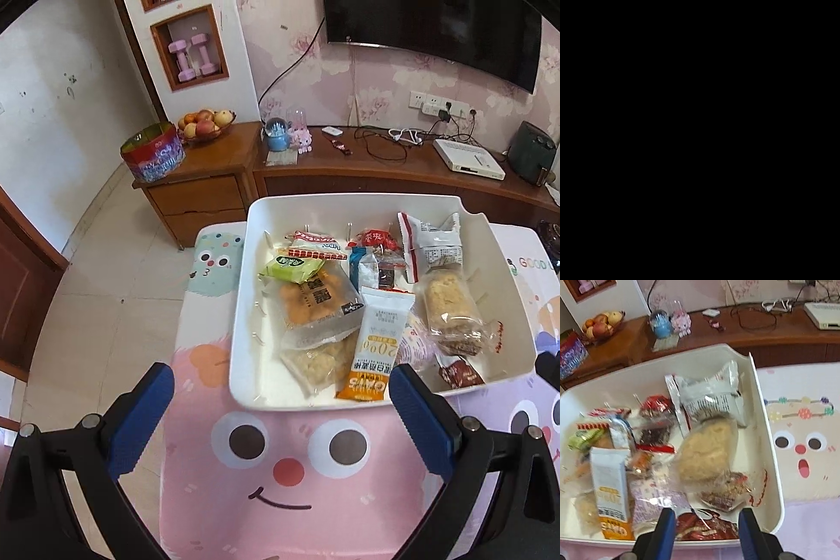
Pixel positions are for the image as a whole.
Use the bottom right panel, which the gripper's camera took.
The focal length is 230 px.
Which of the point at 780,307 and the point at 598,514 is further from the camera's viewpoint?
the point at 780,307

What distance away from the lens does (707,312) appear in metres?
1.191

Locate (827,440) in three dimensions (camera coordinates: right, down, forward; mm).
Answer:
(167, 22, 267)

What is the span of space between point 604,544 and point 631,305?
123.9 centimetres

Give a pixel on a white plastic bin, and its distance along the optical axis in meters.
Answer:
[775,467], 0.175 meters

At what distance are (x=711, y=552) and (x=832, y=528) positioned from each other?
13.9cm

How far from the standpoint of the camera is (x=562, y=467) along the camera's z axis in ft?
1.018

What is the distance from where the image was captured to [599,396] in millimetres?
360

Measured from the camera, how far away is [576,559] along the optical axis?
248mm

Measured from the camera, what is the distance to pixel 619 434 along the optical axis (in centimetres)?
27.9

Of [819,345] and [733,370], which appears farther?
[819,345]

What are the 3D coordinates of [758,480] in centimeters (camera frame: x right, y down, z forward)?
(6.4, 6.4, 23.7)

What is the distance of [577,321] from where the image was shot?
1162 mm

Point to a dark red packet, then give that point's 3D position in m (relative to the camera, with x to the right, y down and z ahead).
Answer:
(705,528), at (0.005, 0.102, 0.199)

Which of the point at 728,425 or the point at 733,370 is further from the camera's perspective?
the point at 733,370

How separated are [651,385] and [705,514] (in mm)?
214

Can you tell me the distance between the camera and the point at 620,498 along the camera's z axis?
0.228 metres

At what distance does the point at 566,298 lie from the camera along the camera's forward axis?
3.392 ft

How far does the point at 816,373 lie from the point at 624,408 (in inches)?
12.93
